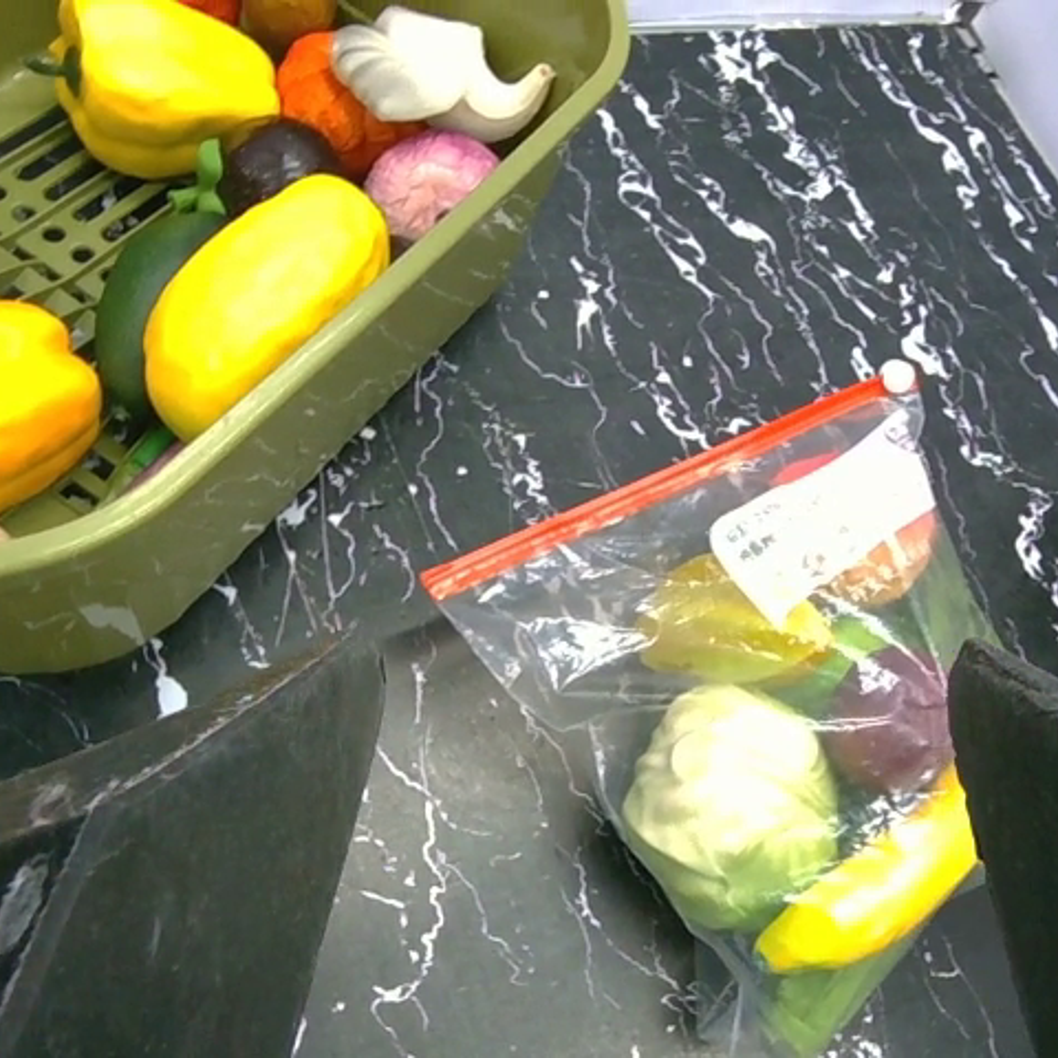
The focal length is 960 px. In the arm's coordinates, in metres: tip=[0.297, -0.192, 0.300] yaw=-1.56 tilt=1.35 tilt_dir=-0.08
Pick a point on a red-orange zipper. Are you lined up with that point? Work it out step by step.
Red-orange zipper: pixel (609, 508)
Spot straight below the gripper: (407, 873)
Error right in the image ≈ 0.059 m
Error up in the image ≈ 0.149 m
Image right, in the arm's axes = (cos(yaw), sin(yaw)) = (cos(-1.56), sin(-1.56)) = (0.011, -1.000)
Image up, in the arm's axes = (-sin(yaw), cos(yaw)) = (1.000, 0.011)
Move = error right × image right + error up × image up = 0.059 × (0.011, -1.000) + 0.149 × (1.000, 0.011) = (0.150, -0.057) m
New position = tip + move = (0.297, -0.192) + (0.150, -0.057) = (0.447, -0.249) m
Distance to move = √(0.150² + (-0.057)²) = 0.160 m
Lined up (within 0.02 m)? 0.160 ≥ 0.02, so no
